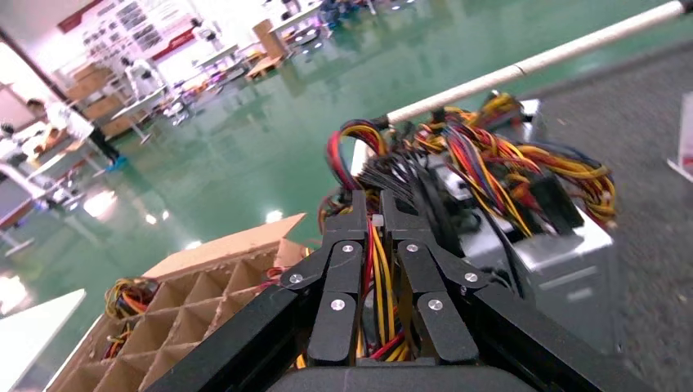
The silver-grey power supply at column 564, row 253 or the point at column 223, row 286: which one is nearer the camera?

the silver-grey power supply at column 564, row 253

is the point at column 644, row 28 further away than 100 cm from cam
(yes/no)

no

Which is farther away in this picture, the point at column 0, row 328 or the point at column 472, row 203?

the point at column 0, row 328

Which one is farther, camera-wise: the point at column 426, row 205 or the point at column 82, row 33?

the point at column 82, row 33

I want to know how far the point at column 95, row 94 is from the camera. I need it in centimetres.

748.5 cm

